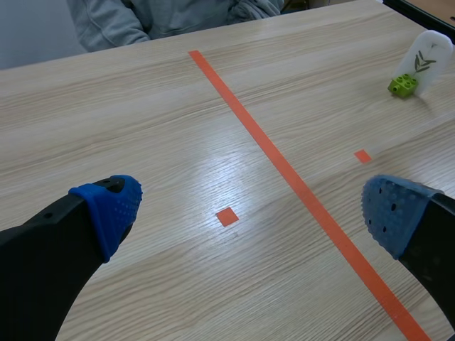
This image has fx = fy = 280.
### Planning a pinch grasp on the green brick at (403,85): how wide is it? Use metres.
About 0.039 m.

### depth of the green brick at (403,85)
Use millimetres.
About 441 mm.

